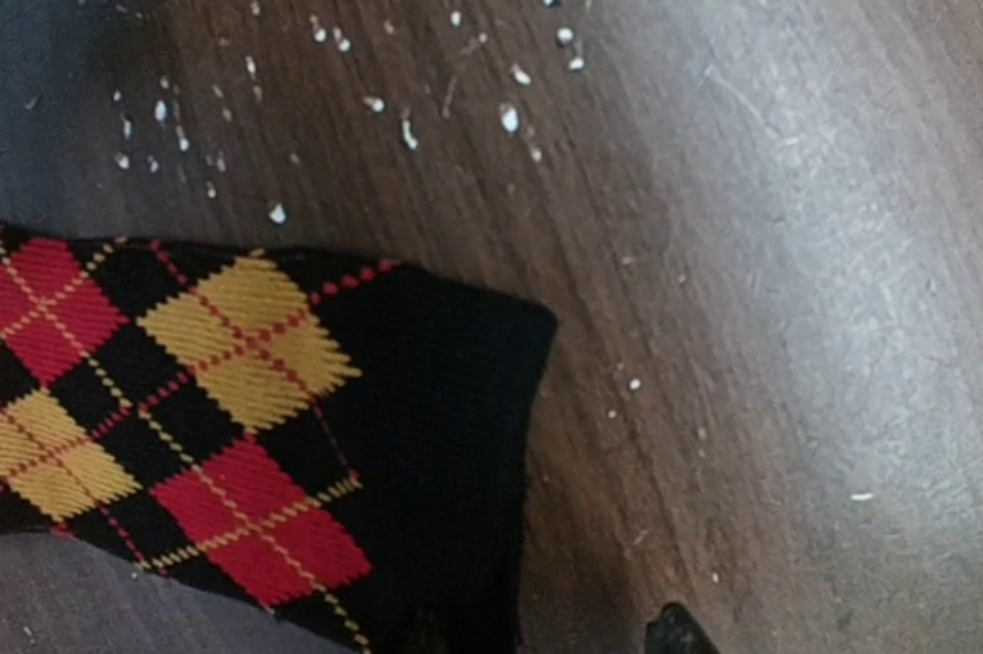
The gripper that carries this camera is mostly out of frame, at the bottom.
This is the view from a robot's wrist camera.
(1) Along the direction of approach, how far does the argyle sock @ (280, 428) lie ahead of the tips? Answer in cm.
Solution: Looks like 3.1 cm.
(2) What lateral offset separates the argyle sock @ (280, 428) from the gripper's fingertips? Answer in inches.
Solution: Maybe 2.0 in left.
